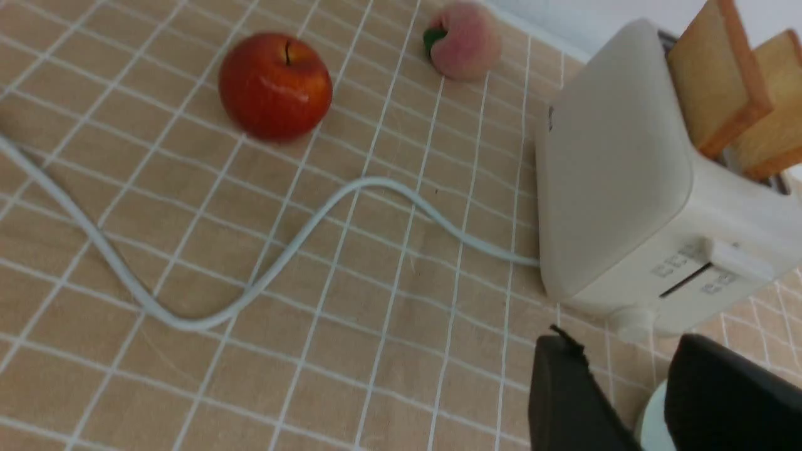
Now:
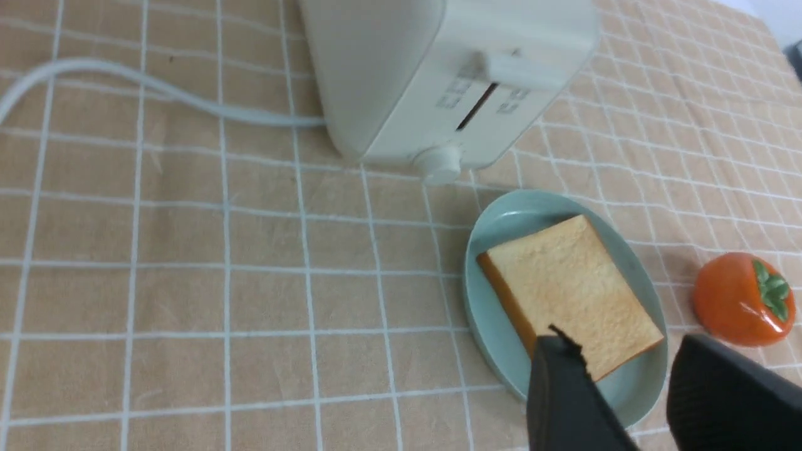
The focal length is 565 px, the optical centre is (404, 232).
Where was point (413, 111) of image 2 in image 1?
[628, 272]
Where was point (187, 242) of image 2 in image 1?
[421, 329]
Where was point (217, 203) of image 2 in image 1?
[447, 306]
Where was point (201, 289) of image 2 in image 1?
[424, 369]
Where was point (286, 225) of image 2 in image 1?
[492, 337]
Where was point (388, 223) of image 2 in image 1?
hidden
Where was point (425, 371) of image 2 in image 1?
out of view
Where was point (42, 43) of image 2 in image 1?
[358, 162]
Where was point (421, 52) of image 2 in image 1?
[651, 227]
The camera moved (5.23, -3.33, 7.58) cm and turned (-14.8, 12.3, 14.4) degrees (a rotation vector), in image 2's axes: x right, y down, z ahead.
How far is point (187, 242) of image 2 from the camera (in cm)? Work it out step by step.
Match in image 1: (421, 329)
Lens distortion: small
Corrected for the turn = (421, 329) rotated by (14.8, -12.3, -14.4) degrees = (305, 191)
Disparity in x = 305 - 187 = 118 px
Pixels from centre = 305 - 404 = -99 px
Depth = (focal length × move right - pixels from centre × move ahead) / disparity = (565 × 5.23 - (-99) × 7.58) / 118 = (2954.95 - (-750.42)) / 118 = 3705.37 / 118 = 31.4 cm
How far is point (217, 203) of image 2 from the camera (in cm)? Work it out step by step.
Match in image 1: (447, 306)
Lens distortion: small
Corrected for the turn = (447, 306) rotated by (14.8, -12.3, -14.4) degrees = (324, 163)
Disparity in x = 324 - 217 = 107 px
Pixels from centre = 324 - 404 = -80 px
Depth = (focal length × move right - pixels from centre × move ahead) / disparity = (565 × 5.23 - (-80) × 7.58) / 107 = (2954.95 - (-606.4)) / 107 = 3561.35 / 107 = 33.3 cm
